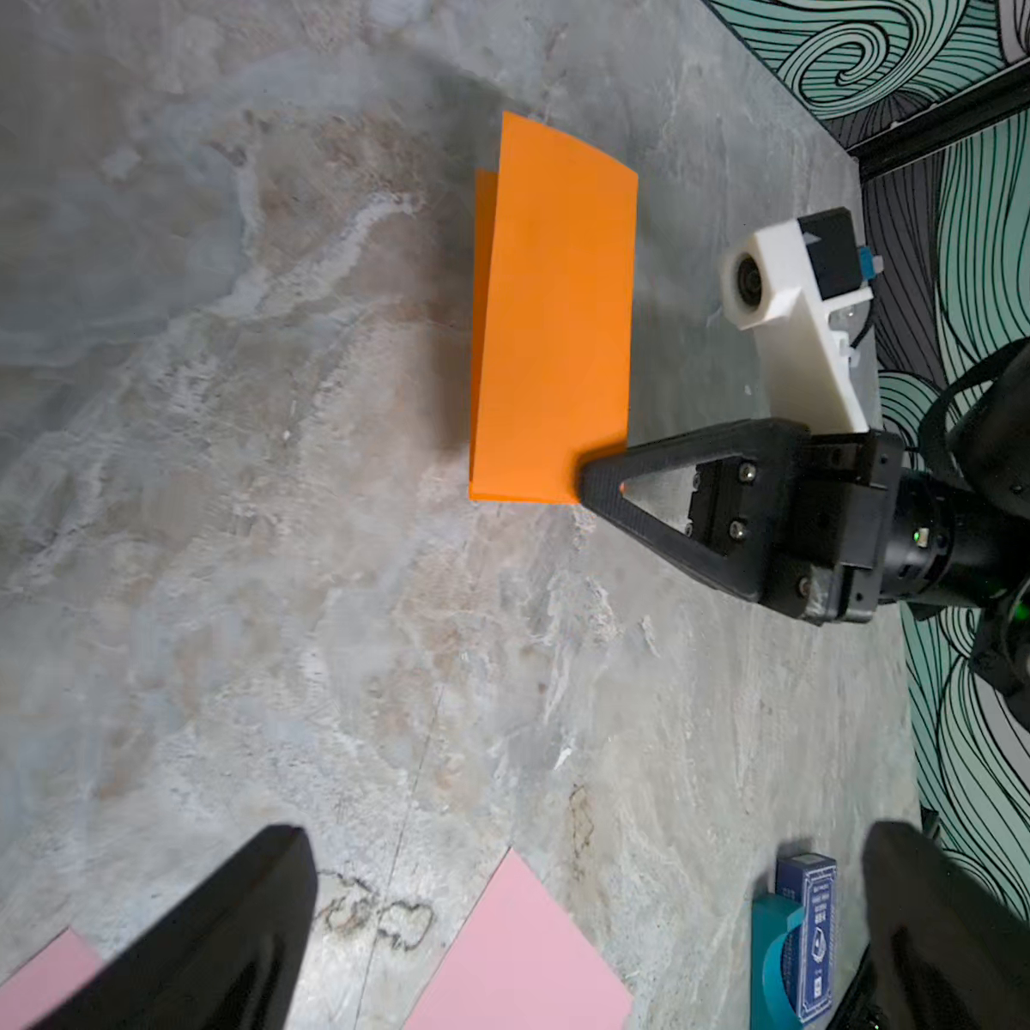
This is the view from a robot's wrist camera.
- which is deeper the blue box or the pink paper located at x=524, y=974
Options: the pink paper | the blue box
- the blue box
- Next, the distance between the orange paper located at x=559, y=245 and the blue box located at x=805, y=874.
Options: 24 cm | 64 cm | 39 cm
- 39 cm
- From end to end, how long is the orange paper located at x=559, y=245?
Options: 13 cm | 6 cm
- 13 cm
- Depth estimate for the orange paper located at x=559, y=245, please.
Options: 37 cm | 12 cm | 21 cm
- 21 cm
